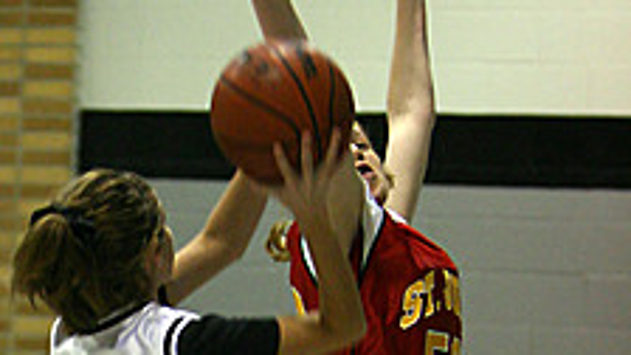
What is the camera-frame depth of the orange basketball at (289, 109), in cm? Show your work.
Edge pixels: (274, 41), (274, 189)
True size across the line of sight ≈ 23.6 cm
Apparent size = 189 - 41 = 148 px
Focal length ≈ 3580 px
Distance = focal length · true size / apparent size = 3580 · 23.6 / 148 = 570.9 cm
